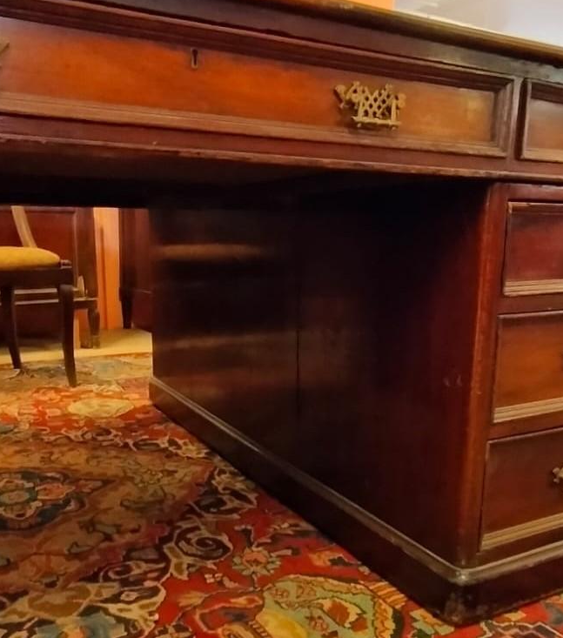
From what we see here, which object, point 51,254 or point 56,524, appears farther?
point 51,254

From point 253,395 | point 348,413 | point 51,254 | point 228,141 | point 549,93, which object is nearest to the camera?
point 228,141

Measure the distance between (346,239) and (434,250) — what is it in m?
0.22

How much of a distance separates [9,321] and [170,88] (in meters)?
2.26

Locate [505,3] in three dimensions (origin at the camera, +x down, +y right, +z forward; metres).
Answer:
(-2.55, 1.82, 5.50)

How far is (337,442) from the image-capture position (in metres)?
1.23

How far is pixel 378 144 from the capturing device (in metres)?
0.82

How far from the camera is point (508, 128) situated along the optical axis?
3.07 feet

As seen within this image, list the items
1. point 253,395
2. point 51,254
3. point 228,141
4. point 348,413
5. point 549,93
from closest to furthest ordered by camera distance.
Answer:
point 228,141
point 549,93
point 348,413
point 253,395
point 51,254

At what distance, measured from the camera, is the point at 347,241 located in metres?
1.19

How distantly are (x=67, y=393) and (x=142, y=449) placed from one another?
29.4 inches

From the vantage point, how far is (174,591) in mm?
1030

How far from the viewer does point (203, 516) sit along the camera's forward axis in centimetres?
134

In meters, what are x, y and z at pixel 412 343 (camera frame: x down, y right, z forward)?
(0.04, 0.22, 1.05)

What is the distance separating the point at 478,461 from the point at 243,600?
1.47 feet

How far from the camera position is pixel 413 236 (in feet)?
3.45

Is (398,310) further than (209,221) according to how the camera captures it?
No

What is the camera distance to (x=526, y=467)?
1021 mm

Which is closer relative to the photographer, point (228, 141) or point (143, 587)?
point (228, 141)

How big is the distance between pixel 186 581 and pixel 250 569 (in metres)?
0.12

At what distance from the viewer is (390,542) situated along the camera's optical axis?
1076mm

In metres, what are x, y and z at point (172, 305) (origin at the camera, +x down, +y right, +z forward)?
(-0.04, -0.35, 1.98)

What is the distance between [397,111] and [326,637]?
29.6 inches
